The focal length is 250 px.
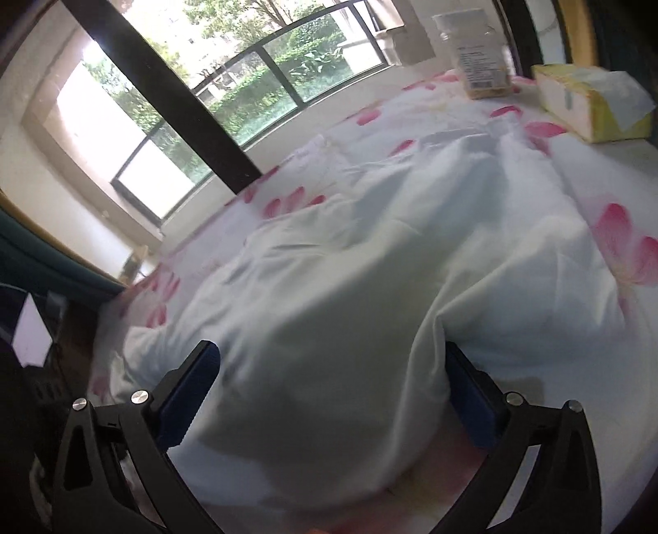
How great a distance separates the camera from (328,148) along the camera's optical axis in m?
0.30

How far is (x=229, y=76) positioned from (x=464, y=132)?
1760mm

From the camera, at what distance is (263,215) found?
291 millimetres

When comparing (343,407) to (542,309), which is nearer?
(542,309)

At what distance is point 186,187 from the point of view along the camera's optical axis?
1697 mm

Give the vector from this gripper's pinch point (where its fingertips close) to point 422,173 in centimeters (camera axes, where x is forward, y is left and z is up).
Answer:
(3.6, -6.9, 10.9)

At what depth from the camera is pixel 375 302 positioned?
0.12 meters

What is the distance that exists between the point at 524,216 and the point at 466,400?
115 mm

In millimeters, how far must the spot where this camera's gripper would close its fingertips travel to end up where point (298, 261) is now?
54

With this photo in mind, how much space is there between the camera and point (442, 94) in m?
0.25

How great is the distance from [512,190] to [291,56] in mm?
1843

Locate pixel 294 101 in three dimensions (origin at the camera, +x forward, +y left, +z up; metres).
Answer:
(1.491, 0.227, 1.218)

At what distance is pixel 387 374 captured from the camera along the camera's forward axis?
0.11 m

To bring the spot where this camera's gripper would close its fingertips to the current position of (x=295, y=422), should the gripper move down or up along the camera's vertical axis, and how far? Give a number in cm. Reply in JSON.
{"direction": "down", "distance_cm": 3.6}

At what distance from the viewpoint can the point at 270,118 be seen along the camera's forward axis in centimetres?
154.4

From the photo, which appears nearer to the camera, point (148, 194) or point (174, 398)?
point (174, 398)

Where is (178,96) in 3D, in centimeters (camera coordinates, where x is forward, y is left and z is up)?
(29.5, 24.8, 29.8)

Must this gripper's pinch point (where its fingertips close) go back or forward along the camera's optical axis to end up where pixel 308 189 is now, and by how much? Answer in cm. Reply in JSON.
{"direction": "forward", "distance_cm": 13.8}

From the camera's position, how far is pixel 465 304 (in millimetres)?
93

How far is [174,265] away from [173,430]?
14.98 inches

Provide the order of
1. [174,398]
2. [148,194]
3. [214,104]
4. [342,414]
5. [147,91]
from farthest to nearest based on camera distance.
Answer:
1. [148,194]
2. [214,104]
3. [147,91]
4. [342,414]
5. [174,398]

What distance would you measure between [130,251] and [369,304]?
2104mm

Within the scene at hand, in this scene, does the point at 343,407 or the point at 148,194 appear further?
the point at 148,194

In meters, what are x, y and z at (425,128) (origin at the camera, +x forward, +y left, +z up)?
(0.221, -0.104, 0.153)

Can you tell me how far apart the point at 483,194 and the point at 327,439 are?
16.9cm

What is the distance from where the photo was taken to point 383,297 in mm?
118

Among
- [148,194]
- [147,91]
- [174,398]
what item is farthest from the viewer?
[148,194]
